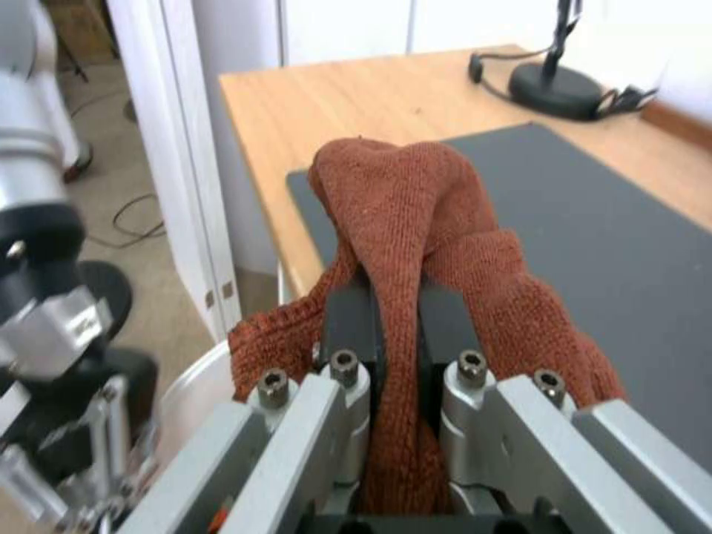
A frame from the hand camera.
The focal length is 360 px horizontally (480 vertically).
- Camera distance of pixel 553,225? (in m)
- 0.371 metres
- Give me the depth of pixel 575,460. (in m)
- 0.062 metres
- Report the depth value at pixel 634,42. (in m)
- 0.590 metres
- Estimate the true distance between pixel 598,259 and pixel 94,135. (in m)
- 2.453 metres
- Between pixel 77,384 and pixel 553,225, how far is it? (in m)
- 0.425 metres
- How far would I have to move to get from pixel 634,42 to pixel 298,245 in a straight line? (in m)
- 0.628 metres
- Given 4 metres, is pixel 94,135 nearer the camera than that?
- yep
